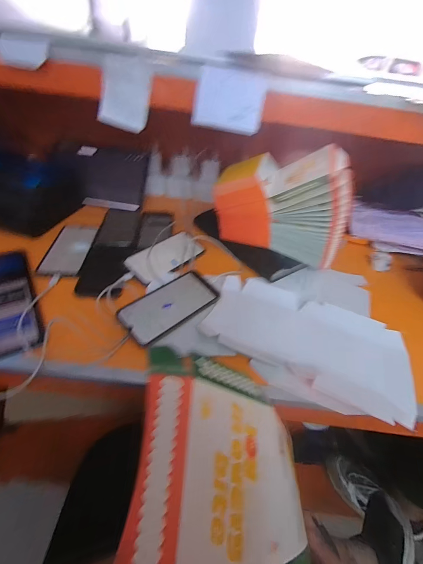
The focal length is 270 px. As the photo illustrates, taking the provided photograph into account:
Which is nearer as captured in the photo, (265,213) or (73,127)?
(265,213)

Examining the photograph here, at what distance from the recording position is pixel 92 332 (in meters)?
0.468

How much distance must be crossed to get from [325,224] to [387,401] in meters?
0.297

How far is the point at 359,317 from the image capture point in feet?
1.516

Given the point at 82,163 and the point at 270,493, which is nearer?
the point at 270,493

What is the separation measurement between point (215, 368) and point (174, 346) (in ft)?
0.554

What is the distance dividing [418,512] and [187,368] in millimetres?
903

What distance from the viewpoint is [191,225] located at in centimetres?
65.9

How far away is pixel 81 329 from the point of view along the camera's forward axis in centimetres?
45.1

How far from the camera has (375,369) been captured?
39.0cm

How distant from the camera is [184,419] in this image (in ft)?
0.592

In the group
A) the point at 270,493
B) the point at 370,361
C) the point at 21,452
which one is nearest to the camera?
the point at 270,493

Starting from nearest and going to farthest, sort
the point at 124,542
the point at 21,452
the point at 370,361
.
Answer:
the point at 124,542
the point at 370,361
the point at 21,452

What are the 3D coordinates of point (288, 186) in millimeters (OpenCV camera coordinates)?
(137, -169, 478)

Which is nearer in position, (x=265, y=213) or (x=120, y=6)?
(x=265, y=213)

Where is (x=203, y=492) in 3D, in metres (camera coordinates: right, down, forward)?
(-0.005, 0.132, 0.169)

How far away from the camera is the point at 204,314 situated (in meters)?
0.446

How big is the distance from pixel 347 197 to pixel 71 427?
1202 millimetres

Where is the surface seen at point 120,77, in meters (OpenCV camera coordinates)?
(-0.151, -0.339, 0.447)

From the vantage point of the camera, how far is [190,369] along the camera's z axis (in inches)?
8.16

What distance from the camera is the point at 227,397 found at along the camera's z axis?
21.9 cm

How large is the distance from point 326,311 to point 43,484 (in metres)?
1.209

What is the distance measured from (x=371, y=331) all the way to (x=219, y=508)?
1.210ft
